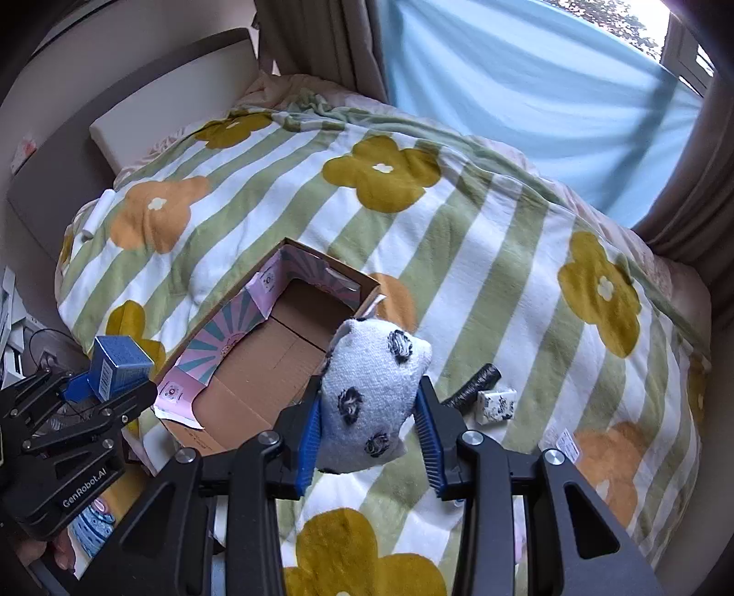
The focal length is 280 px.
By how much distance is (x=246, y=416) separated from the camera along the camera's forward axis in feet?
1.213

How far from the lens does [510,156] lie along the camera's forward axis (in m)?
0.573

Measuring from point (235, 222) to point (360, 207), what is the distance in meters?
0.268

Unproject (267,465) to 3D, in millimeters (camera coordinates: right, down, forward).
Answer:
(-28, 42, 66)

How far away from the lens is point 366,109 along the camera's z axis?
721 mm

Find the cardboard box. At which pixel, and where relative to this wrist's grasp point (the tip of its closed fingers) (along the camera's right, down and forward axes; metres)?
(257, 372), offset (-0.171, 0.054, 0.276)

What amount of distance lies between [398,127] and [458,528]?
90.1cm

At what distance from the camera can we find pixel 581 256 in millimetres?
469

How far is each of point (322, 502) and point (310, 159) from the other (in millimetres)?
708

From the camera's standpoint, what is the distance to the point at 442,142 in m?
0.602

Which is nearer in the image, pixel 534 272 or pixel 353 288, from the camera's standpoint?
pixel 353 288

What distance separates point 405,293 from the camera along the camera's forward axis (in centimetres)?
47.3

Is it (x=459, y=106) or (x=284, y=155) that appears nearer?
(x=284, y=155)

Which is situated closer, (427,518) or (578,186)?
(427,518)

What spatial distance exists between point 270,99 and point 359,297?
0.897 m

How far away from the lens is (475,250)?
47.9cm

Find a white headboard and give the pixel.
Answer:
(170, 101)

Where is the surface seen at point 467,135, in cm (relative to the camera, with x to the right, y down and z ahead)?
(27.5, -48.8, 62.4)

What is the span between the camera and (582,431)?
355mm
